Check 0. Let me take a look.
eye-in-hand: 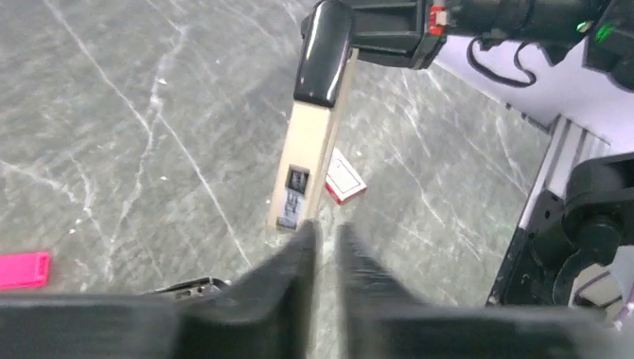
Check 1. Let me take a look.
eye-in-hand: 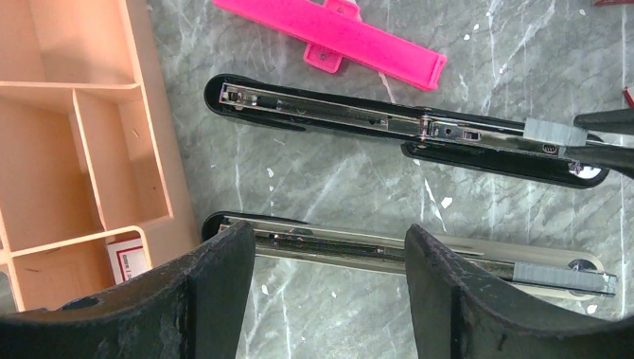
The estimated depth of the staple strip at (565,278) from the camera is 10.4 inches.
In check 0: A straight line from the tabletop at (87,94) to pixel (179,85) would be 3.9 inches long.
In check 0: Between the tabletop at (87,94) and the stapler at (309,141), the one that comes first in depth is the stapler.
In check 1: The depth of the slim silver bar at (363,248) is 10.6 inches.
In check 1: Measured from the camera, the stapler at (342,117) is 10.4 inches away.
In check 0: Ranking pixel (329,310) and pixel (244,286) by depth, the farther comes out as pixel (329,310).
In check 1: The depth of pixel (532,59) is 11.5 inches.
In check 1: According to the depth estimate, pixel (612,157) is 7.9 inches from the camera.
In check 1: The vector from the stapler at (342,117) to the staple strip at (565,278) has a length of 7.3 inches.
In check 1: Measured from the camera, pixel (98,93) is 9.4 inches away.
